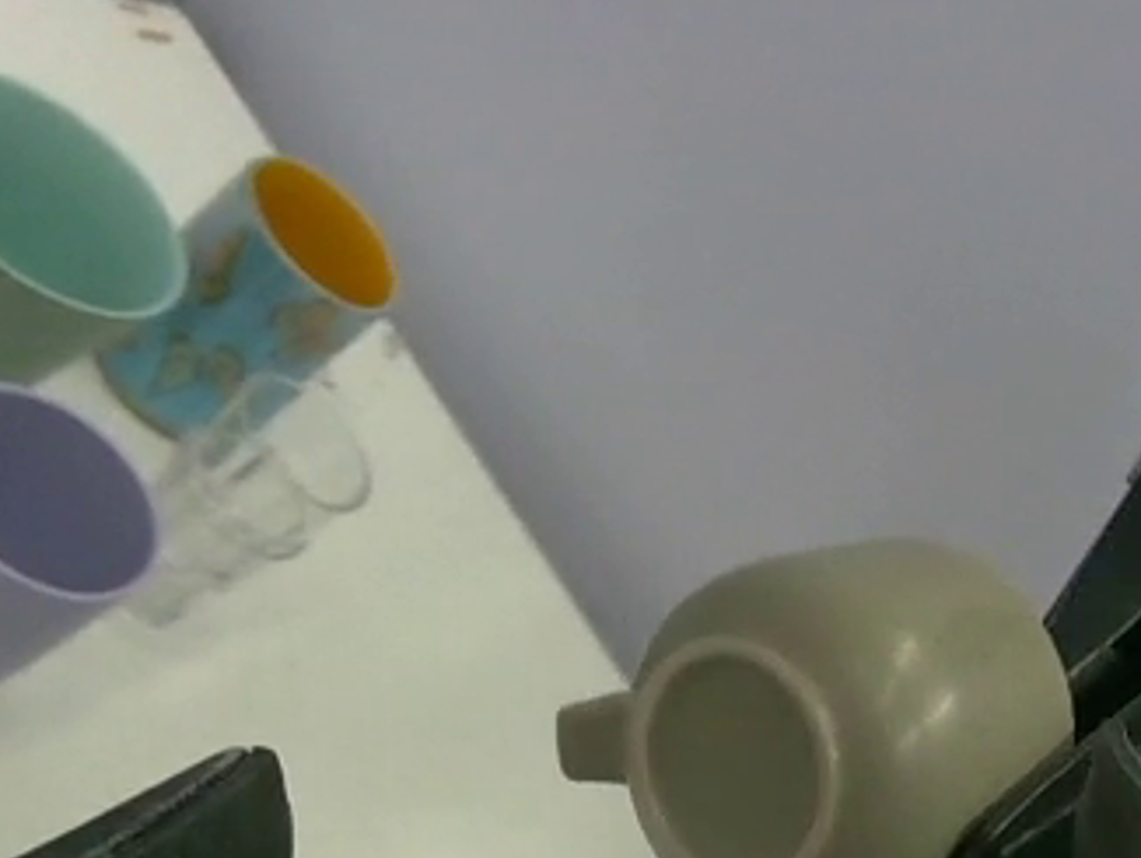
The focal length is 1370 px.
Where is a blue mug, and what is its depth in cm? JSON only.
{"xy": [288, 257], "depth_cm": 56.6}
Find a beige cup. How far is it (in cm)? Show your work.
Pixel: (827, 712)
Edge pixels: (701, 593), (957, 842)
Size in the image = sqrt((957 - 701)**2 + (842 - 593)**2) = 357 px
Real size ~ 5.7 cm
Distance from the camera = focal length * real size / size in the image = 1370 * 5.7 / 357 = 21.9 cm
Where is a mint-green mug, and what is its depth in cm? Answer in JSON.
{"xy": [1, 183], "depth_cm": 50.8}
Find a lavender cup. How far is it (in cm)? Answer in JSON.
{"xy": [40, 509], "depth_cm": 44.7}
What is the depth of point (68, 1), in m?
0.74
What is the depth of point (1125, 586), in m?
0.26
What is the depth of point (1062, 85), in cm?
73.8
